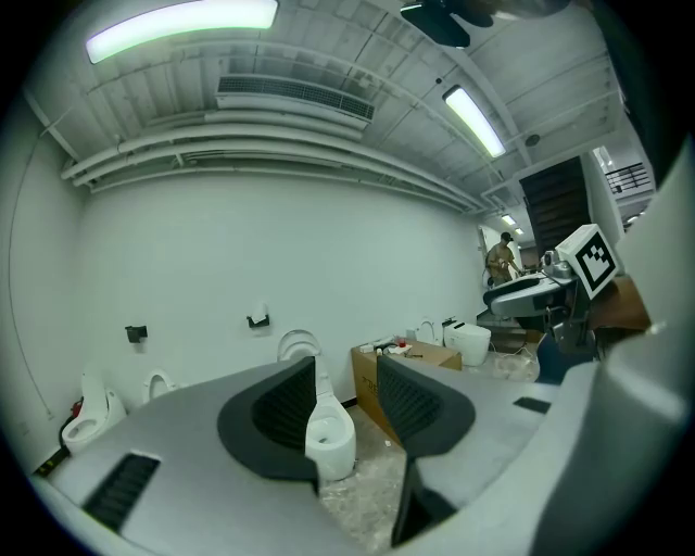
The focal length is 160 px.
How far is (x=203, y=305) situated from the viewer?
43.74 inches

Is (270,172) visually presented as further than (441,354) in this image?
Yes

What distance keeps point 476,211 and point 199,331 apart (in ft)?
15.911

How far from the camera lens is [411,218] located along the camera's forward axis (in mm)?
2259

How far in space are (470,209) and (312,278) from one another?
363.5cm

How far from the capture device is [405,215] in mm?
2213

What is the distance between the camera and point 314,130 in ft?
3.812

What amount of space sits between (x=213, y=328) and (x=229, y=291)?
1.136ft

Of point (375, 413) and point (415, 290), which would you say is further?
point (415, 290)

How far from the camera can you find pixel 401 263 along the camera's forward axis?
2.038m

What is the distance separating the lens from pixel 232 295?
122.9 centimetres

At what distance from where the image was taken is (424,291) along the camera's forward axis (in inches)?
85.84

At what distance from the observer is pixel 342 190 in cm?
181.3

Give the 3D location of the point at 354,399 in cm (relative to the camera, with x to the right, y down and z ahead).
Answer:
(8.2, 131.4, 156.6)

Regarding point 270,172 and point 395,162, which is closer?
point 270,172

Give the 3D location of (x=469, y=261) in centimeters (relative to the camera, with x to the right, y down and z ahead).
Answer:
(257.6, -37.8, 298.5)

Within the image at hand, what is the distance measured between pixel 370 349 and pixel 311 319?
62.9cm

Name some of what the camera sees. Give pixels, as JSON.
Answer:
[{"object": "white toilet", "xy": [329, 437]}]
